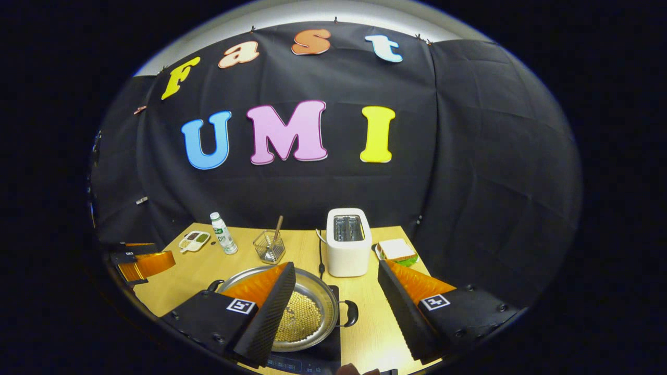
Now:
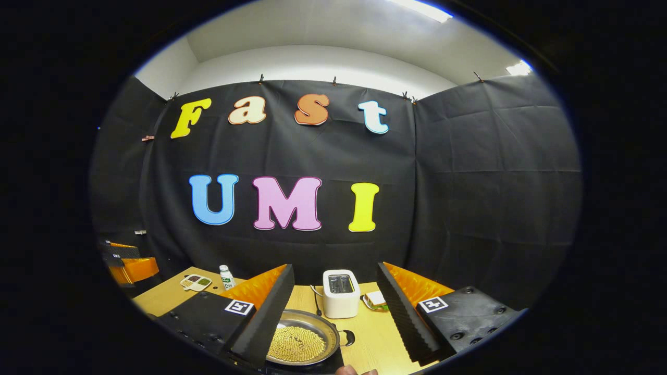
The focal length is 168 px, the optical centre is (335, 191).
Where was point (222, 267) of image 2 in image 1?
[212, 216]
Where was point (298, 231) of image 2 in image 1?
[300, 162]
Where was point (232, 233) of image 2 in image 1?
[229, 175]
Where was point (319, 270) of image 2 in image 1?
[325, 207]
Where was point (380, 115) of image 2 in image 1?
[392, 47]
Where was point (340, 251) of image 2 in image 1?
[351, 185]
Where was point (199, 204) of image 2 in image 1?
[193, 151]
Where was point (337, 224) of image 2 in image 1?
[347, 152]
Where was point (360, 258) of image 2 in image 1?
[374, 193]
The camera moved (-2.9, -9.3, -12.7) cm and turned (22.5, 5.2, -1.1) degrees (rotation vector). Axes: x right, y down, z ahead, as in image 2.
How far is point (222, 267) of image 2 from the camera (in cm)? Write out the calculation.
Same point in image 1: (212, 216)
Lens distortion: too large to triangulate
Depth ~ 51.2 cm
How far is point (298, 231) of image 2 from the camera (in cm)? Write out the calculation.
Same point in image 1: (300, 162)
Lens distortion: too large to triangulate
Depth ~ 90.0 cm
